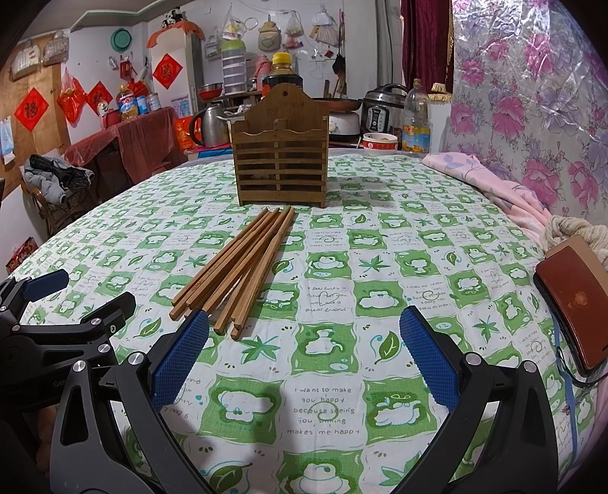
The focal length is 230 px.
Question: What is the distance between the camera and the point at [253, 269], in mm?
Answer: 219mm

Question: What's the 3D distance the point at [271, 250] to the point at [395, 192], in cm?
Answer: 28cm

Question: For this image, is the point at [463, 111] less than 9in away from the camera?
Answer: nope

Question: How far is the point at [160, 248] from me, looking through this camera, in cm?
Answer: 26cm

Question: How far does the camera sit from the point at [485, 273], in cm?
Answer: 20cm

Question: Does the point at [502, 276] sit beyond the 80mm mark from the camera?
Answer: yep

